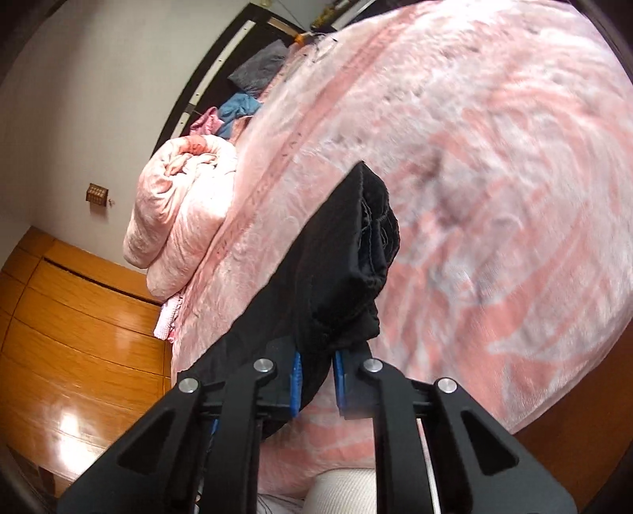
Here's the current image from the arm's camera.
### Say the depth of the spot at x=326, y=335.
9.0 centimeters

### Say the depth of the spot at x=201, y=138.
87.8 centimeters

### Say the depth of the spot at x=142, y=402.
133.6 centimeters

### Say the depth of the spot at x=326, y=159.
35.0 centimeters

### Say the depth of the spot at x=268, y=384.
7.3 centimeters

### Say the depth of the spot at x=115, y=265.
200.6 centimeters

